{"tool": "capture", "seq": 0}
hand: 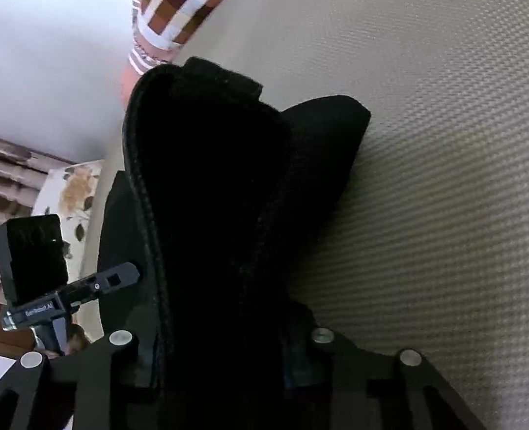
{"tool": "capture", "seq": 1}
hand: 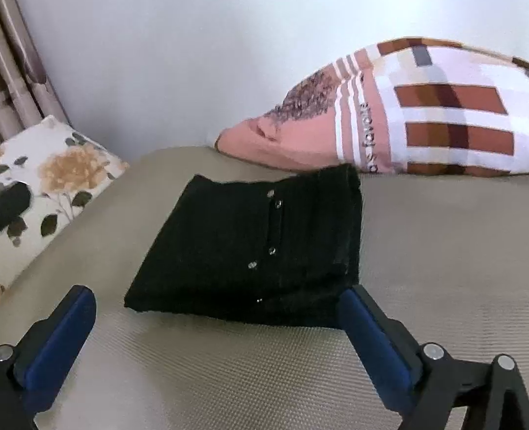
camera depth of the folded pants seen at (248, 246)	334mm
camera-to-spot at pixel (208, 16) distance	559mm
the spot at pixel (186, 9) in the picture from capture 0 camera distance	375mm
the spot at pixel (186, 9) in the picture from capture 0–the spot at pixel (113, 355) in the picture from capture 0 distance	474mm
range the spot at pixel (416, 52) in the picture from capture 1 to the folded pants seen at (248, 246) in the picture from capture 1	440mm
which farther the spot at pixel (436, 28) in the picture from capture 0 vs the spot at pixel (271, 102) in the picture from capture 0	The spot at pixel (271, 102) in the picture from capture 0
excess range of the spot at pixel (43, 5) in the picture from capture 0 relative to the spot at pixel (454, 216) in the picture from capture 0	371mm
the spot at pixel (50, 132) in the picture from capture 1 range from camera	675mm
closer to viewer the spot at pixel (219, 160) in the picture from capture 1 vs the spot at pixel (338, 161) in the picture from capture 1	The spot at pixel (338, 161) in the picture from capture 1
